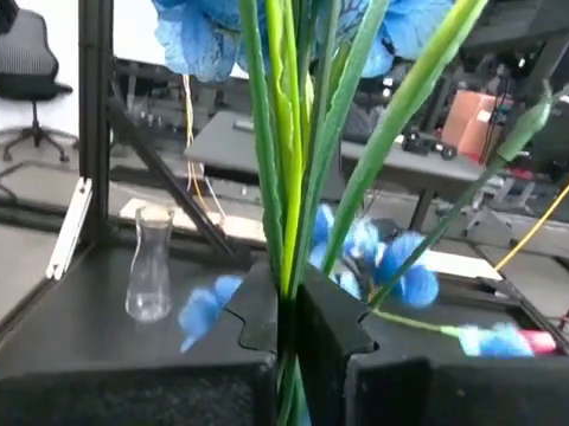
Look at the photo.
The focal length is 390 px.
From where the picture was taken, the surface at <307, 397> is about 9 cm away.
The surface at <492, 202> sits 351 cm from the camera.
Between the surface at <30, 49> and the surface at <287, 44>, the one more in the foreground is the surface at <287, 44>.
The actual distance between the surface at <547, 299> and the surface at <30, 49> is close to 424 cm.
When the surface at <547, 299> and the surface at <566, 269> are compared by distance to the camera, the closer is the surface at <547, 299>.
